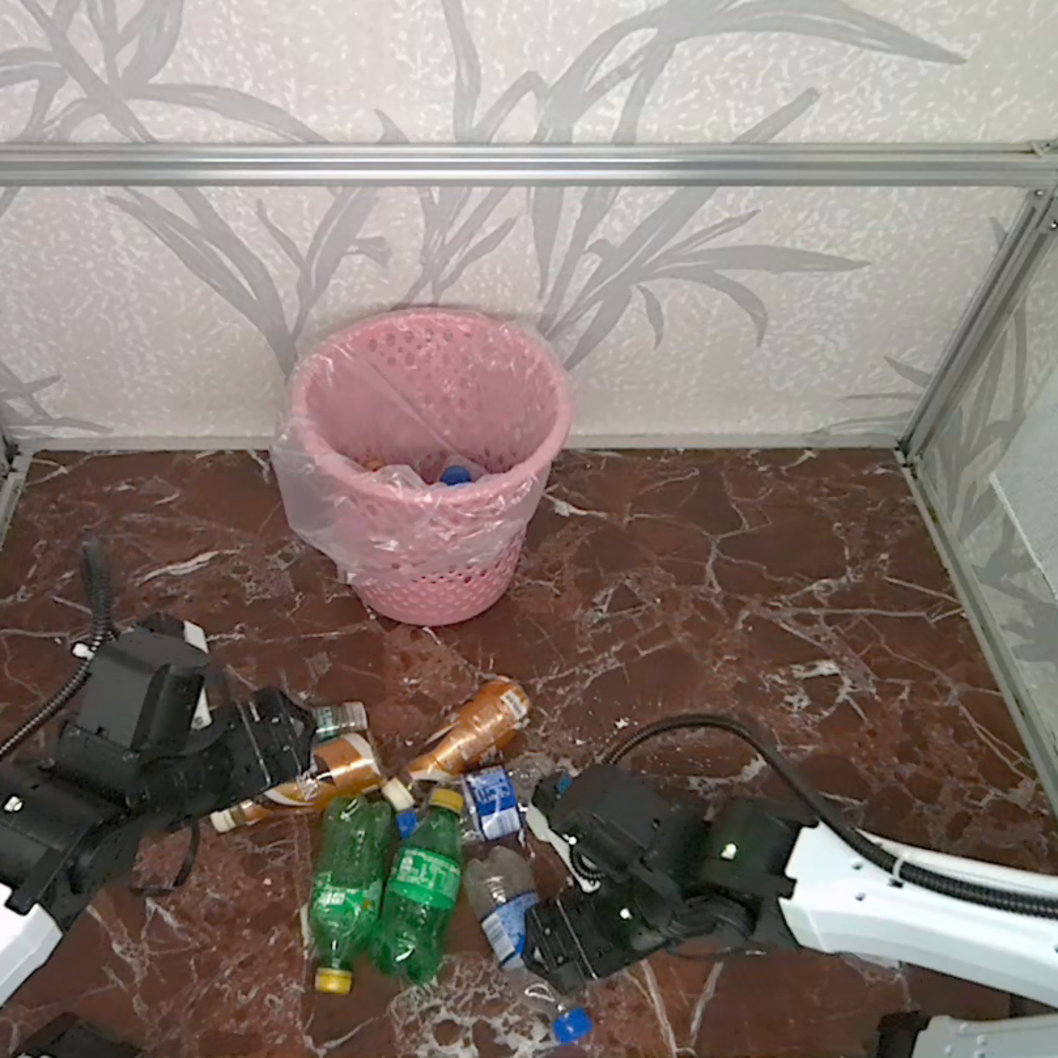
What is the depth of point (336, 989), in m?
0.811
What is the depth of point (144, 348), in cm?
117.3
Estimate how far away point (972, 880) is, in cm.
49.9
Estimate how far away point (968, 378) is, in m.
1.163
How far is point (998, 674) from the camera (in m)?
1.062
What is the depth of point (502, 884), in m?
0.851
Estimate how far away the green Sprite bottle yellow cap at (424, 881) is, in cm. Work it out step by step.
Edge pixels: (407, 978), (442, 784)
True size ≈ 16.6 cm
Size in pixels = √((442 - 407)² + (978 - 784)²) = 197 px
Focal length ≈ 960 px
Distance from the camera = focal length × true size / size in pixels = 960 × 16.6 / 197 = 80.9 cm
